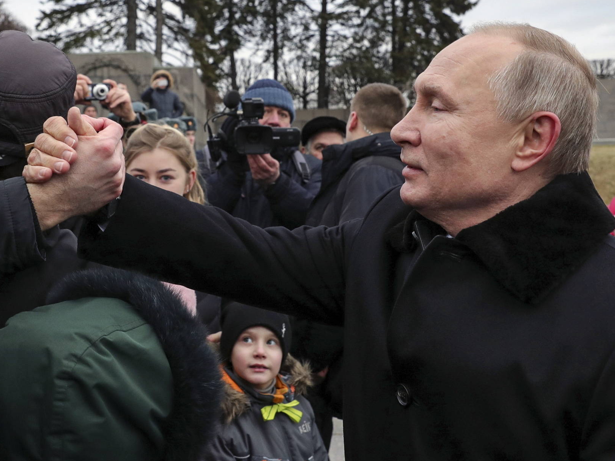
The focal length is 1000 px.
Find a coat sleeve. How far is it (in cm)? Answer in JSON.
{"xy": [225, 252], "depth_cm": 178.9}
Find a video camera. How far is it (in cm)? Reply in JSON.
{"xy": [248, 129], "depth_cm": 312.3}
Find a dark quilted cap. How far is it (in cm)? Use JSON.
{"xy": [6, 92], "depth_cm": 162.4}
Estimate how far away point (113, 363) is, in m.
1.433
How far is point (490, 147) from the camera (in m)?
1.682
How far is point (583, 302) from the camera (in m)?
1.557
